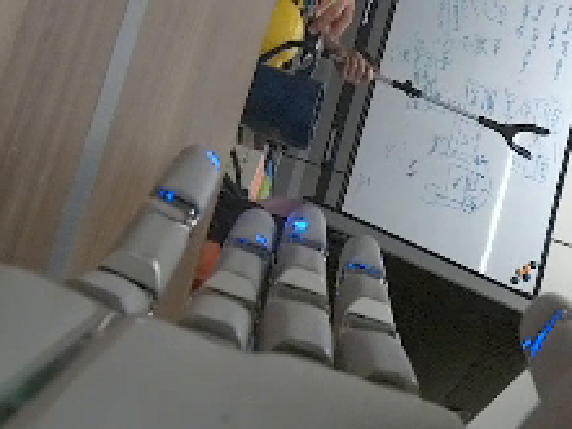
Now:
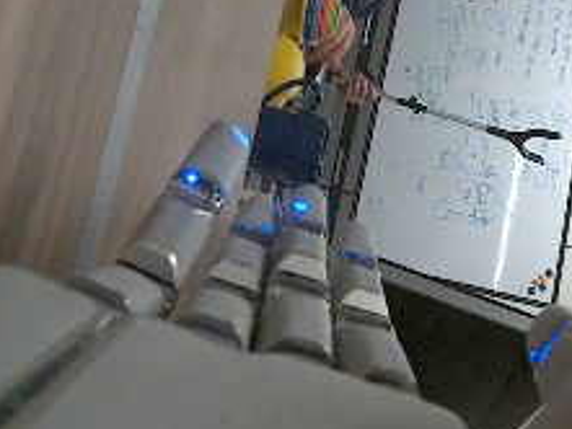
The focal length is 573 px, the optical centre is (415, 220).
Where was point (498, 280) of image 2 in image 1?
[484, 265]
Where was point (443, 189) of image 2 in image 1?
[434, 174]
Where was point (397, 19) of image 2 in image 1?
[397, 2]
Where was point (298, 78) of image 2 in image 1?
[297, 40]
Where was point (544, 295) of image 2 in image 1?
[527, 286]
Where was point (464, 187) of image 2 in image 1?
[454, 174]
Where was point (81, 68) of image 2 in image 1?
out of view
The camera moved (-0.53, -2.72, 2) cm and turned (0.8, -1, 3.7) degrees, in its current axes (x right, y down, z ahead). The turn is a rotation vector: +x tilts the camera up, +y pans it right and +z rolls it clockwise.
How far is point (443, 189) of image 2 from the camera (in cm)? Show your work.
In image 1: (434, 174)
Lens distortion: small
Corrected for the turn = (434, 174) rotated by (-0.8, 1, -3.7) degrees = (441, 181)
Disparity in y = 181 - 189 = -8 px, too small to triangulate
Depth ≈ 208.6 cm
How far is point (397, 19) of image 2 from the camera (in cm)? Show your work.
In image 1: (397, 2)
Lens distortion: small, but non-square pixels can throw off triangulation
Depth ≈ 211.9 cm
